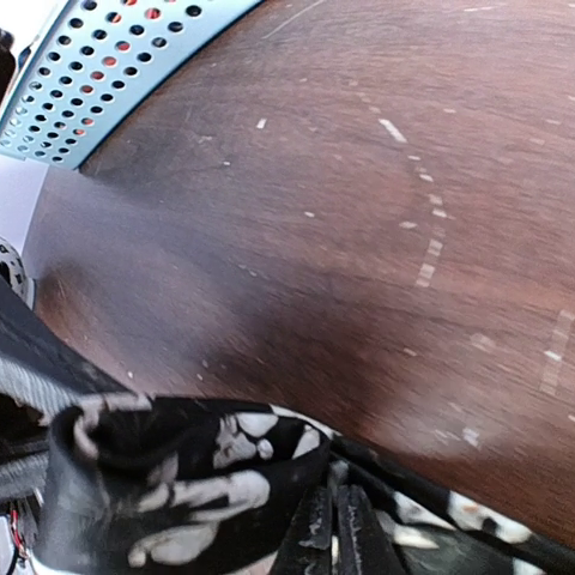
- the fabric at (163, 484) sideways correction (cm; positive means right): -3.0
